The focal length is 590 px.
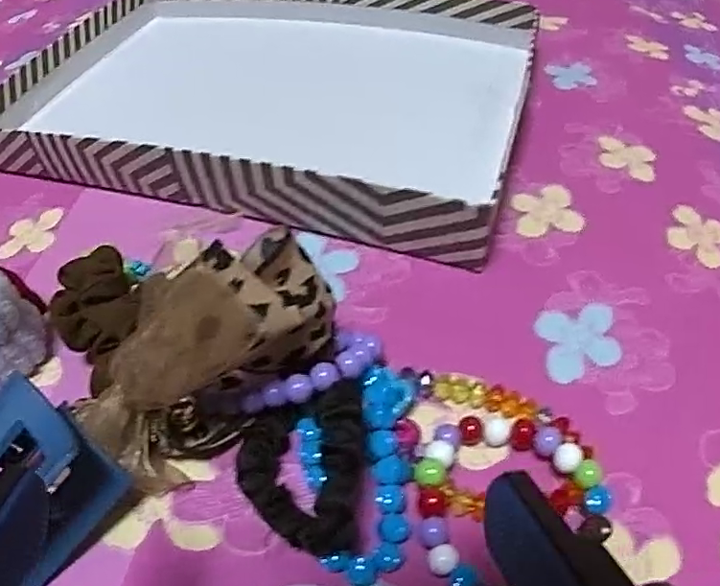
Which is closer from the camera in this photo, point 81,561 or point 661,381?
point 81,561

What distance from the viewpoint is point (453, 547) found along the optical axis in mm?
173

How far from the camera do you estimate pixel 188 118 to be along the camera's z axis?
341 millimetres

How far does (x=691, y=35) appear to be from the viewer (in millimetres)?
424

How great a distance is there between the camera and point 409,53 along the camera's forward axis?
1.251ft

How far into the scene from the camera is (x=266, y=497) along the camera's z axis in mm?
172

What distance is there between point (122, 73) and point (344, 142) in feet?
0.668

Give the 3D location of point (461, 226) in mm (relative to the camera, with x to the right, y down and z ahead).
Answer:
(41, -26, 232)

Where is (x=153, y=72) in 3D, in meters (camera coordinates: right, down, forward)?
(-0.146, -0.164, 0.390)

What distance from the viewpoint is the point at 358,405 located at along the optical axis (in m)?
0.171

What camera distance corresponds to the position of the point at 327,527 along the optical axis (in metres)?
0.156

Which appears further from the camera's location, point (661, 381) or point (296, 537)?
point (661, 381)

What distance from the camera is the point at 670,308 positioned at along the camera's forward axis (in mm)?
232

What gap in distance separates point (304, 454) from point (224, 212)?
0.454 ft

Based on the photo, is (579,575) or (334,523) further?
(334,523)

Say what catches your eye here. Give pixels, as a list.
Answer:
- beaded bracelets (438,471)

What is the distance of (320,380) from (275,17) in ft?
1.145

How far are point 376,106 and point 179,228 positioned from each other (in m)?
0.140
